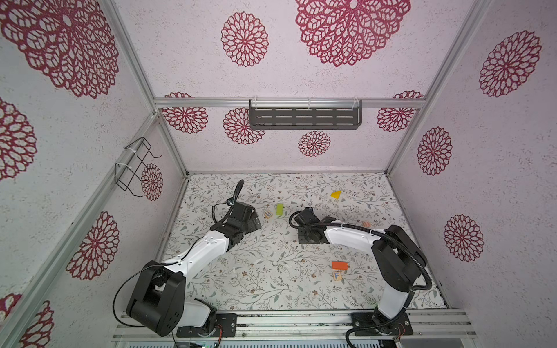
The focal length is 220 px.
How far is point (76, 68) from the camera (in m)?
0.602
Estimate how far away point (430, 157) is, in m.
0.957
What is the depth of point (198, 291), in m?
0.833
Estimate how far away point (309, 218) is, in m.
0.749
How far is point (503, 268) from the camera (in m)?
0.654
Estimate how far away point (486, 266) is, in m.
0.705
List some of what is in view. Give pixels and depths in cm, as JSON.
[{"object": "yellow triangle wood block", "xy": [337, 195], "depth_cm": 112.1}]
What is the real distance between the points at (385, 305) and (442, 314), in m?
0.356
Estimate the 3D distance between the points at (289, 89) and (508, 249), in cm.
92.2
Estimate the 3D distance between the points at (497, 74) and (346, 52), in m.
0.475
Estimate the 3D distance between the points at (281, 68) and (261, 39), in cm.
12.3
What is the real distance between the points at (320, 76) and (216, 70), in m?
0.419
